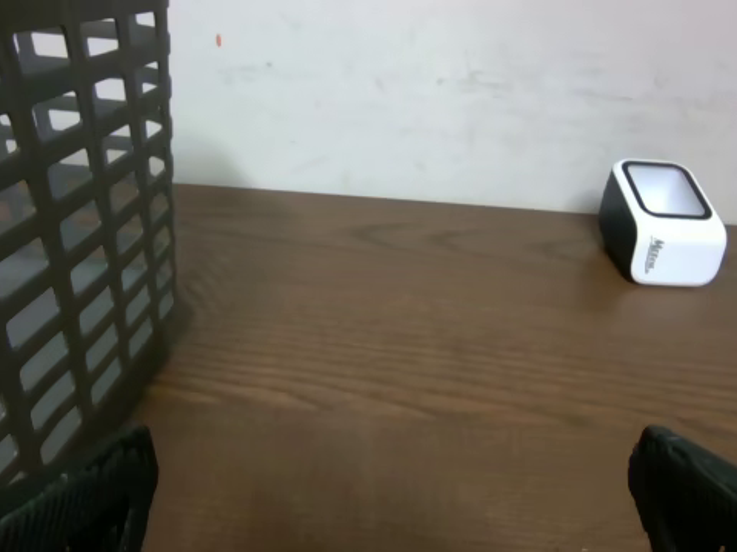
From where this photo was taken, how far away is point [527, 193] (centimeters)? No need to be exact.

60

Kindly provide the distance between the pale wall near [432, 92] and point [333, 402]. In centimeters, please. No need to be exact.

37

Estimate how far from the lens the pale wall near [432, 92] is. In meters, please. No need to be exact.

0.54

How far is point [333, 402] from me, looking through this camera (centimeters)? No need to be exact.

33

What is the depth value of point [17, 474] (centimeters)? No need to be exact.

21

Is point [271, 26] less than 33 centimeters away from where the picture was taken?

No

